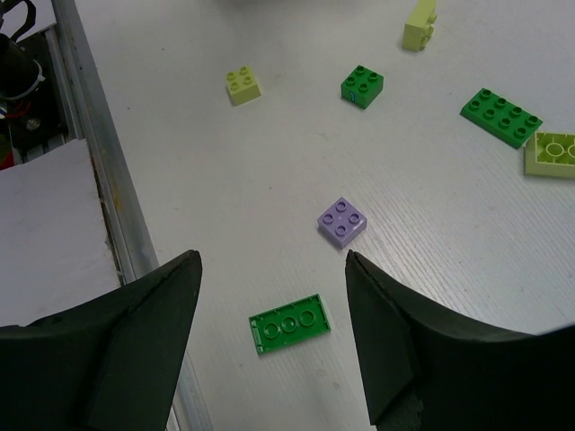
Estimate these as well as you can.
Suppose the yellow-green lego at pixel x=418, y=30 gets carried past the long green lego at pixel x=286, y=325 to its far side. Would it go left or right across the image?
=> left
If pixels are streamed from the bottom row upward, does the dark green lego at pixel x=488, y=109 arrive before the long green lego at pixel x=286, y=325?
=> no
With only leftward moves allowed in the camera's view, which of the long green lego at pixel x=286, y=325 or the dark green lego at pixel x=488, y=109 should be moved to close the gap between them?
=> the dark green lego
